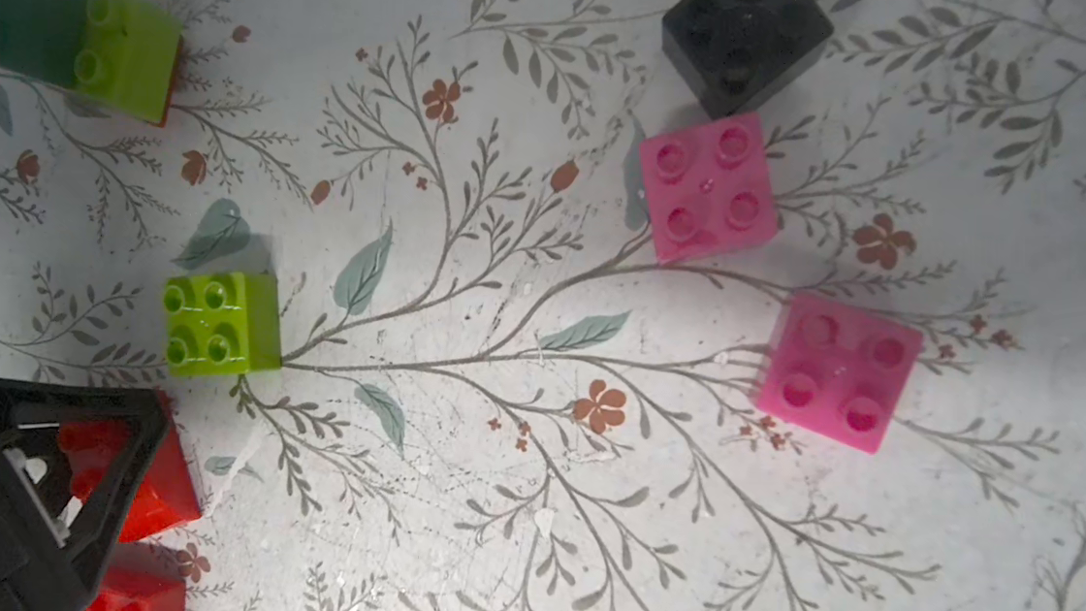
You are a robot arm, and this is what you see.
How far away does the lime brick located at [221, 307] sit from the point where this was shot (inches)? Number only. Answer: 8.4
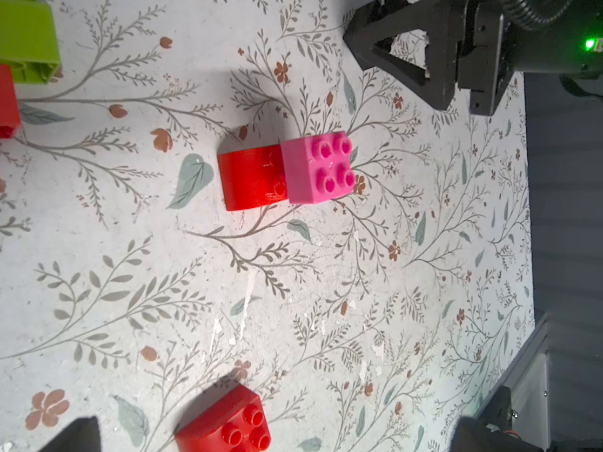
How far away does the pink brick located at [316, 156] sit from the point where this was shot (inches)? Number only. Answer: 7.1
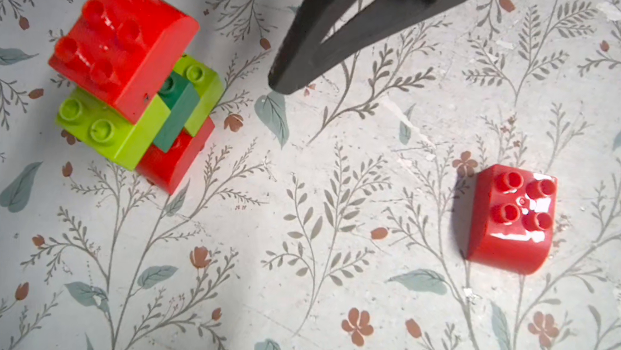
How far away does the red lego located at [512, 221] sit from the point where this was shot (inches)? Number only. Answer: 7.3
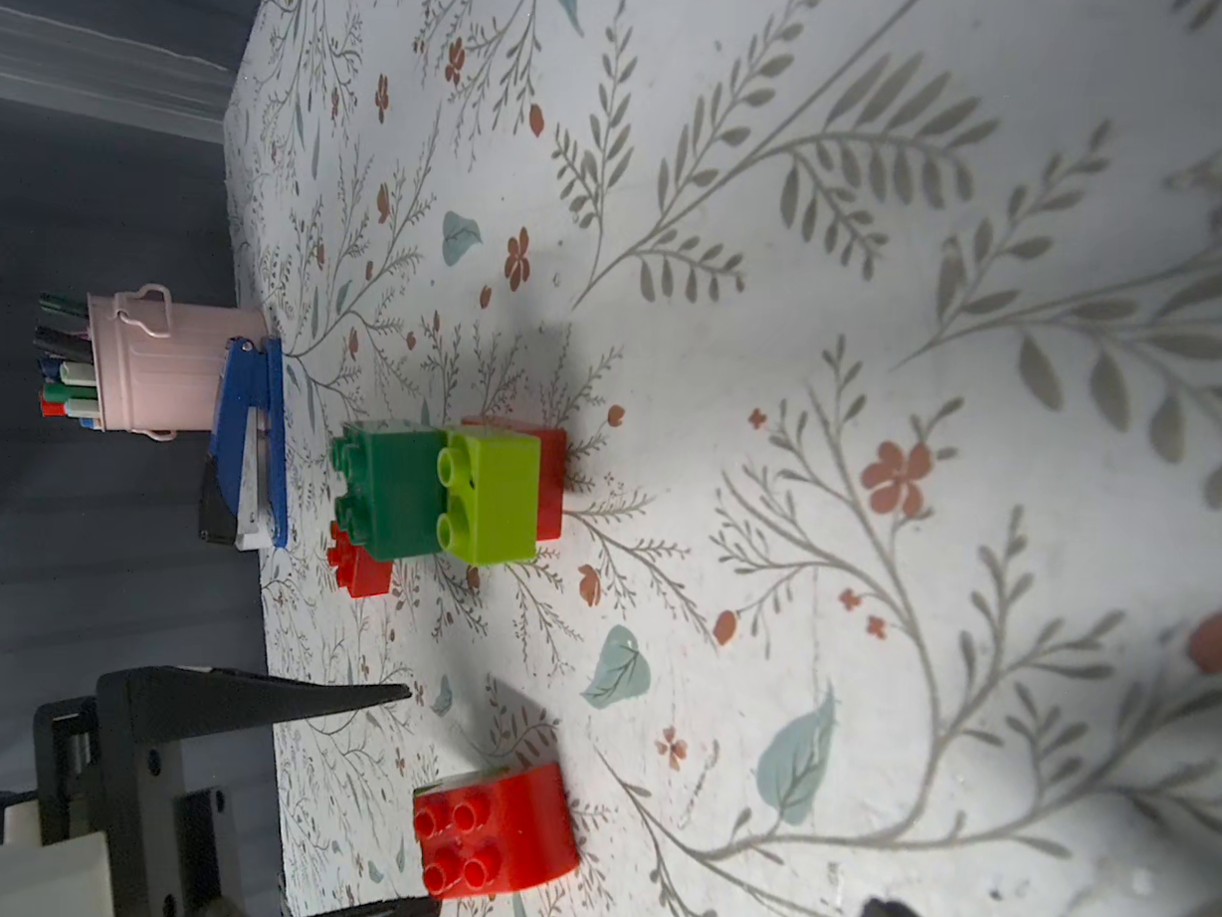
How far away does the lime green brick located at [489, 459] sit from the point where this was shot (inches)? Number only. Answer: 6.7
